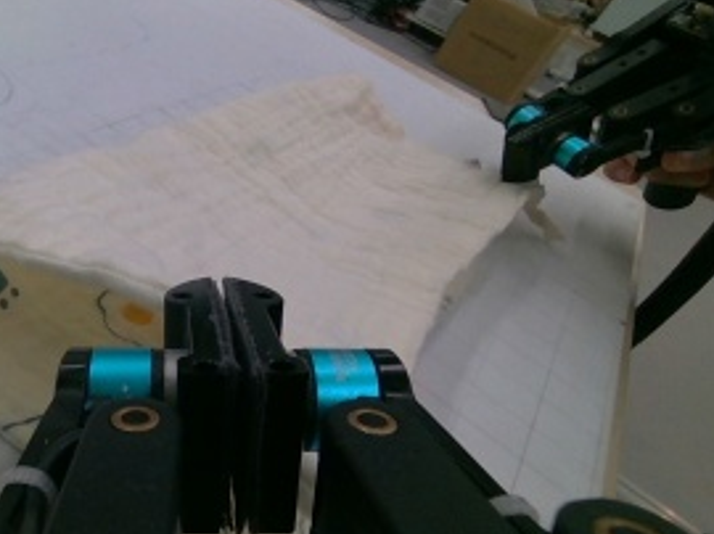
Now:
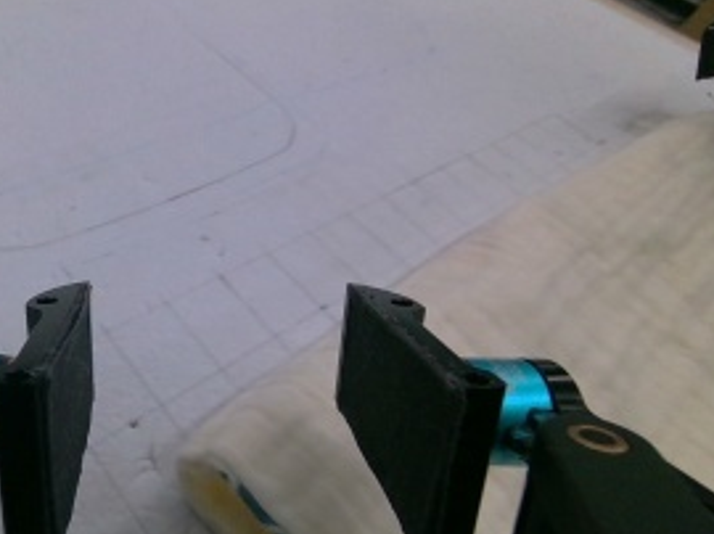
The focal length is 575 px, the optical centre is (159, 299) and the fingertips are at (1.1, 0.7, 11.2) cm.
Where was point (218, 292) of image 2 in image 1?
out of view
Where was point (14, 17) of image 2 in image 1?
out of view
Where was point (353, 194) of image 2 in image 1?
[55, 133]
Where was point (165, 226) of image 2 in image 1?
out of view
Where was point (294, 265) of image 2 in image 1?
out of view
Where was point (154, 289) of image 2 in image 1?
out of view
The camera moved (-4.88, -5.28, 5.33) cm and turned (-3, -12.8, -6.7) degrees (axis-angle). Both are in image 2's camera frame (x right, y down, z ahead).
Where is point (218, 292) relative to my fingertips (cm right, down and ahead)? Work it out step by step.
Same point in image 1: out of view, so can't triangulate
Depth ≈ 16.3 cm
Right of the camera = (x - centre x) * depth / focal length = (218 - 159) * 16.3 / 575 = 1.7 cm
Down from the camera = (y - centre y) * depth / focal length = (292 - 299) * 16.3 / 575 = -0.2 cm
Offset = (right, down, depth) - fingertips = (1.7, -0.2, 16.3) - (1.1, 0.7, 11.2) = (0.6, -0.9, 5.1) cm
Between the fingers? no
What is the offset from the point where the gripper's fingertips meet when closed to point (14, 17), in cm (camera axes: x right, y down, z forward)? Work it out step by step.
Same point in image 1: out of view, so can't triangulate
Depth ≈ 23.7 cm
Right of the camera = (x - centre x) * depth / focal length = (14 - 159) * 23.7 / 575 = -6.0 cm
Down from the camera = (y - centre y) * depth / focal length = (17 - 299) * 23.7 / 575 = -11.6 cm
Offset = (right, down, depth) - fingertips = (-6.0, -11.6, 23.7) - (1.1, 0.7, 11.2) = (-7.1, -12.3, 12.5) cm
Between the fingers? no
